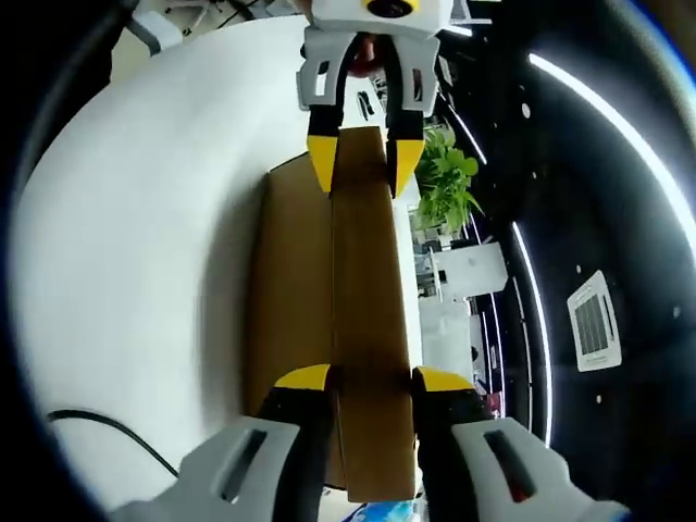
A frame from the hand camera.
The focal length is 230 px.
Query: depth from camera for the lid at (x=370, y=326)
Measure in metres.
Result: Looks like 0.112 meters.
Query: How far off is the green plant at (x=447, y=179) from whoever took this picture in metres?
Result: Roughly 0.642 meters.
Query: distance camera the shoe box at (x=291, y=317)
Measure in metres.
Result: Roughly 0.133 meters from the viewpoint.
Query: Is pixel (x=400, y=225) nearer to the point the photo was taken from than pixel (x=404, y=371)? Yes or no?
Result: No
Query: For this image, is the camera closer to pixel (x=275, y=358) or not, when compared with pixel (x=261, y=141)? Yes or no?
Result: Yes
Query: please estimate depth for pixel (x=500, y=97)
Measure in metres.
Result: Depth: 2.635 meters.
